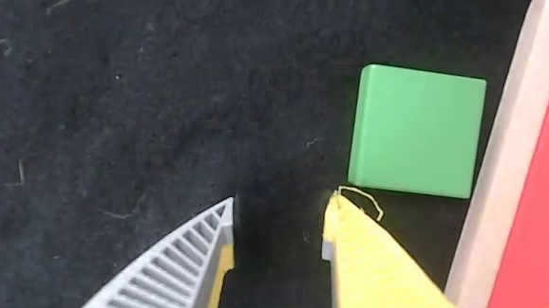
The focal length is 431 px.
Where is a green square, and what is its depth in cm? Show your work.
Location: (415, 127)
Endpoints: (354, 124), (478, 139)
Apparent span = √((478 − 354)² + (139 − 124)²) = 125 px
Actual span ≈ 3.5 cm
Depth = focal length × actual span ÷ apparent span = 431 × 3.5 ÷ 125 = 12.1 cm
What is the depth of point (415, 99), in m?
0.12
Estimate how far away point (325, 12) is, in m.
0.13
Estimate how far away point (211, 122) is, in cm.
12.7
